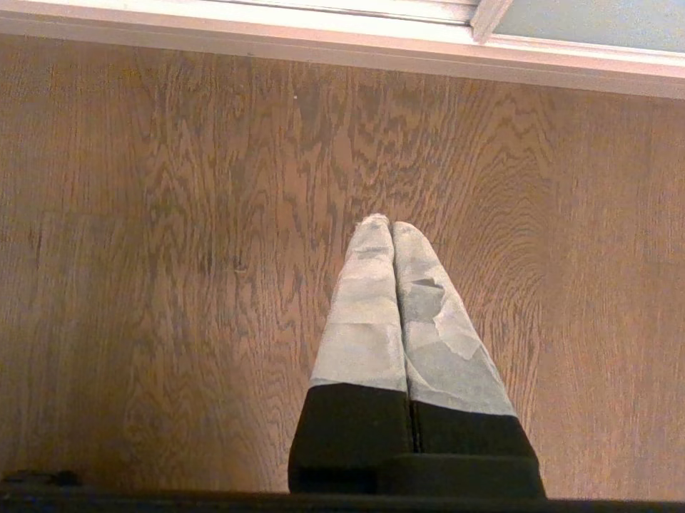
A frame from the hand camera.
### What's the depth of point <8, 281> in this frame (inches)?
23.4 in

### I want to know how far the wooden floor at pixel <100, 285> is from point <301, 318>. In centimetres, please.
26.7 cm

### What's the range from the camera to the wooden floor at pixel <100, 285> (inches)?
23.6 in

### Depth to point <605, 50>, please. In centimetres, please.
53.5 cm

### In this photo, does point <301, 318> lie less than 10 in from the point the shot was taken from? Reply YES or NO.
NO

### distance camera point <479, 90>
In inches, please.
24.3 in

